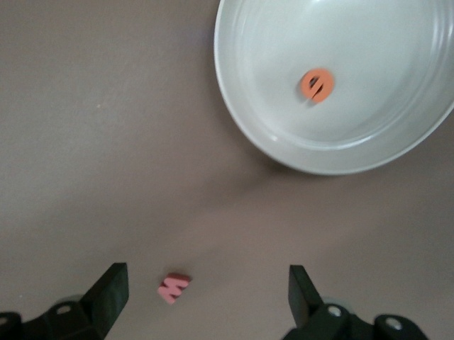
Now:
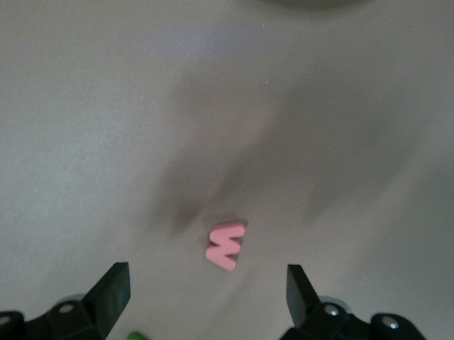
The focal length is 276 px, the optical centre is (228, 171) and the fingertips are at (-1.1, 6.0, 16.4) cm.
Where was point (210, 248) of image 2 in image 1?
[161, 287]
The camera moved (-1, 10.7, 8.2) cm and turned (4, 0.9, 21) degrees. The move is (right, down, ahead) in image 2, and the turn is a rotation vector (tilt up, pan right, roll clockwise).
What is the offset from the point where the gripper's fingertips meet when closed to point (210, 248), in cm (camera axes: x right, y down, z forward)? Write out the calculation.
In image 1: (161, 287)
Lens distortion: small
Without the rotation = (161, 287) rotated by (-4, -0.9, -21) degrees = (205, 328)
Parallax in y = 328 - 248 = 80 px
Pixels from centre = 328 - 171 = 157 px
Depth = (focal length * move down - pixels from centre * move ahead) / parallax = (276 * 10.7 - 157 * 8.2) / 80 = (2953.2 - 1287.4) / 80 = 1665.8 / 80 = 20.8 cm
Right of the camera = (x - centre x) * depth / focal length = (210 - 228) * 20.8 / 276 = -1.4 cm
Down from the camera = (y - centre y) * depth / focal length = (248 - 171) * 20.8 / 276 = 5.8 cm
From the fingertips = (right, down, depth) - fingertips = (-1.4, 5.8, 20.8) - (-1.1, 6.0, 16.4) = (-0.3, -0.2, 4.4) cm
Between the fingers? no
